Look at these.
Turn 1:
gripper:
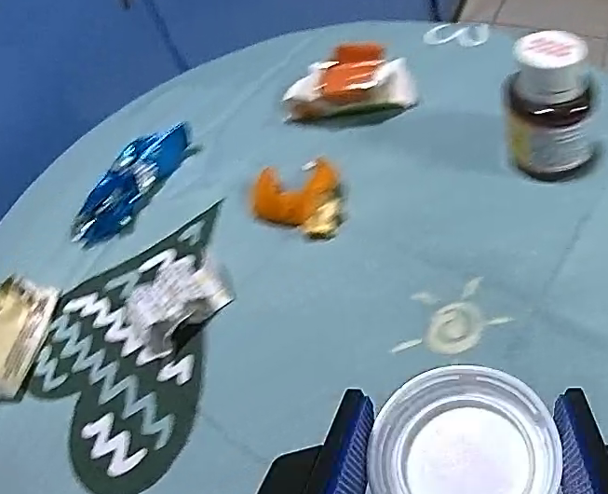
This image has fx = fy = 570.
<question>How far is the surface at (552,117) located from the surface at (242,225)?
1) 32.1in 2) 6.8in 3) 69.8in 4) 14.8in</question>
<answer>2</answer>
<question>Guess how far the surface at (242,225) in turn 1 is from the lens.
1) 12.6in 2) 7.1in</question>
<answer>1</answer>
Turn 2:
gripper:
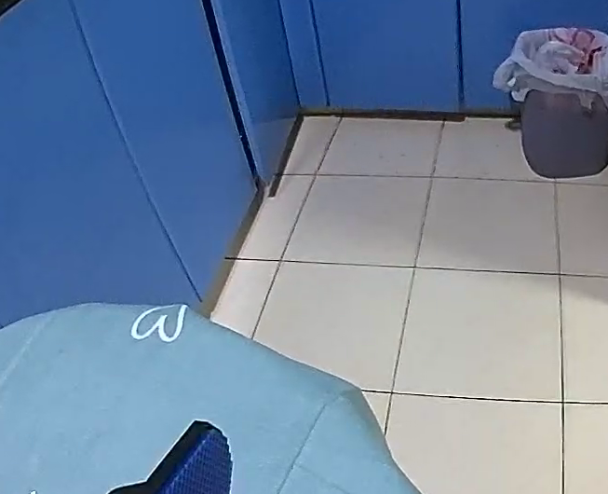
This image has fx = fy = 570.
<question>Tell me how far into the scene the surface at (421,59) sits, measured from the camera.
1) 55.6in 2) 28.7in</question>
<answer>1</answer>
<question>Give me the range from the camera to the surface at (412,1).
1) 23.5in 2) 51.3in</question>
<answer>2</answer>
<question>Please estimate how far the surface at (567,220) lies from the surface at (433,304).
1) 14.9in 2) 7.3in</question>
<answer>1</answer>
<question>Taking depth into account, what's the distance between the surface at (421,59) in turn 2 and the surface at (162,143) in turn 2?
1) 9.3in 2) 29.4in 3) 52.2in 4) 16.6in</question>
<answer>2</answer>
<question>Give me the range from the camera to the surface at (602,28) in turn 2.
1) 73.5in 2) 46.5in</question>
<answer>2</answer>
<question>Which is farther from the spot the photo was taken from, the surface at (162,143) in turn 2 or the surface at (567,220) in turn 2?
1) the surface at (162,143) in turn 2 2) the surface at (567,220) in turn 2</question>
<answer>2</answer>
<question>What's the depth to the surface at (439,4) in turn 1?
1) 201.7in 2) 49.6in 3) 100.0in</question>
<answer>2</answer>
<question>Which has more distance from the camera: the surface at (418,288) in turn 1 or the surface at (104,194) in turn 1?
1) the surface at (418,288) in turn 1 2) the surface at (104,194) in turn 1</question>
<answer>2</answer>
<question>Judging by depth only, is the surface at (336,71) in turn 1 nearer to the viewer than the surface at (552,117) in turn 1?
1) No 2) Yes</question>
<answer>1</answer>
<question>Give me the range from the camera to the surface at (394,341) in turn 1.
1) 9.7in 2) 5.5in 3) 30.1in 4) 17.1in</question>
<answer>1</answer>
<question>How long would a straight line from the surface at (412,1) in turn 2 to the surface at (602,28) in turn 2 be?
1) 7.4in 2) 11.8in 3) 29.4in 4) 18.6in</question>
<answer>4</answer>
